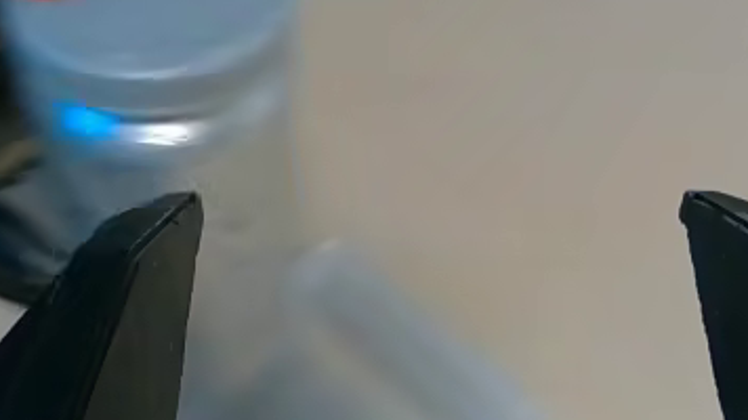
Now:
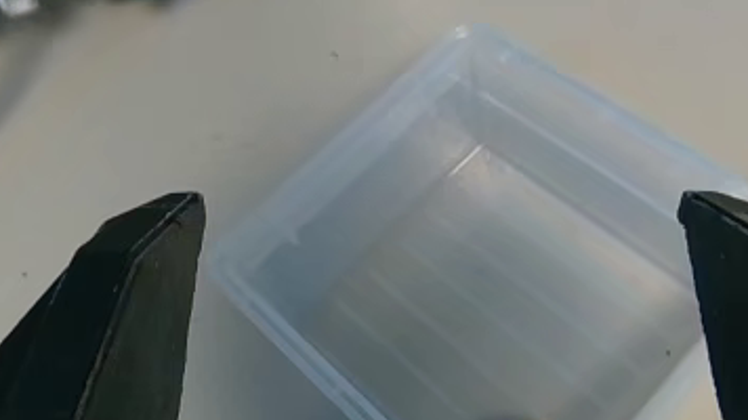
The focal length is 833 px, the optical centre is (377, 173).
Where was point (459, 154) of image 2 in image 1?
[349, 355]
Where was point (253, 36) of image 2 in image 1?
hidden
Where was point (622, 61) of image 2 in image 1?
[493, 291]
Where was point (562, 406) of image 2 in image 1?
out of view
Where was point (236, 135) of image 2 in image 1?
hidden
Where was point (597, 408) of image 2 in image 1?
out of view
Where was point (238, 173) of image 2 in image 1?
hidden
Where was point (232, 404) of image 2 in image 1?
out of view
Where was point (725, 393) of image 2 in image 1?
on the gripper
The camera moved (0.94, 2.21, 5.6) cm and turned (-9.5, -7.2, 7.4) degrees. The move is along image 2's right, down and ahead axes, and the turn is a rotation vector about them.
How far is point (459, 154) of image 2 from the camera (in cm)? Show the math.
Match in image 1: (349, 355)
Lens distortion: small
Corrected for the turn = (349, 355) rotated by (9.5, 7.2, -7.4) degrees = (468, 210)
Parallax in y = 210 - 154 = 56 px
Pixels from centre = 210 - 173 = 37 px
Depth = (focal length * move down - pixels from centre * move ahead) / parallax = (833 * 2.21 - 37 * 5.6) / 56 = (1840.93 - 207.2) / 56 = 1633.73 / 56 = 29.2 cm
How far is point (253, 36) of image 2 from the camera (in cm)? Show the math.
Match in image 1: hidden, so can't triangulate
Depth ~ 34.4 cm
